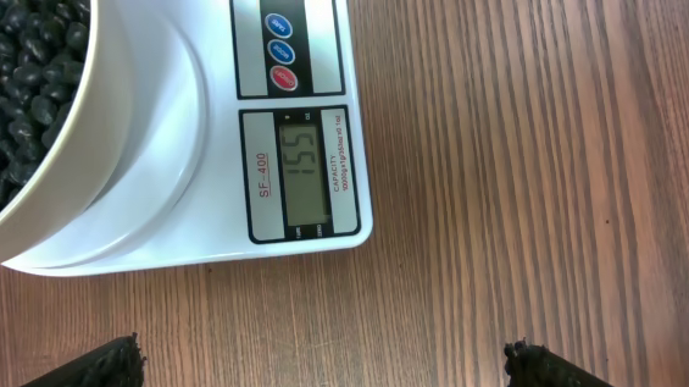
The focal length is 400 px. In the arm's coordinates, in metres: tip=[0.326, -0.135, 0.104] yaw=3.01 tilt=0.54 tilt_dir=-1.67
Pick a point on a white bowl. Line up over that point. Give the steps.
White bowl: pixel (74, 170)
Going straight down, the gripper lands at: (336, 301)
Gap right in the picture ≈ -0.083 m
Gap up in the picture ≈ 0.051 m
Picture right, in the arm's axes = (cos(yaw), sin(yaw)) = (cos(3.01), sin(3.01)) = (-0.991, 0.131)
Picture up, in the arm's axes = (-sin(yaw), cos(yaw)) = (-0.131, -0.991)
Move = gap right * picture right + gap up * picture up = -0.083 * (-0.991, 0.131) + 0.051 * (-0.131, -0.991) = (0.076, -0.061) m
Target = tip + move = (0.326, -0.135) + (0.076, -0.061) = (0.402, -0.196) m
Distance to move = sqrt(0.076^2 + (-0.061)^2) = 0.097 m
Already lined up (within 0.02 m)? 0.097 >= 0.02, so no
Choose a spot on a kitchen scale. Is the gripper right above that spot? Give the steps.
Kitchen scale: pixel (238, 184)
Going straight down, the gripper lands at: (336, 301)
Gap right in the picture ≈ -0.049 m
Gap up in the picture ≈ 0.058 m
Picture right, in the arm's axes = (cos(yaw), sin(yaw)) = (cos(3.01), sin(3.01)) = (-0.991, 0.131)
Picture up, in the arm's axes = (-sin(yaw), cos(yaw)) = (-0.131, -0.991)
Move = gap right * picture right + gap up * picture up = -0.049 * (-0.991, 0.131) + 0.058 * (-0.131, -0.991) = (0.041, -0.064) m
Target = tip + move = (0.326, -0.135) + (0.041, -0.064) = (0.367, -0.199) m
Distance to move = sqrt(0.041^2 + (-0.064)^2) = 0.076 m
Lined up (within 0.02 m)? 0.076 >= 0.02, so no
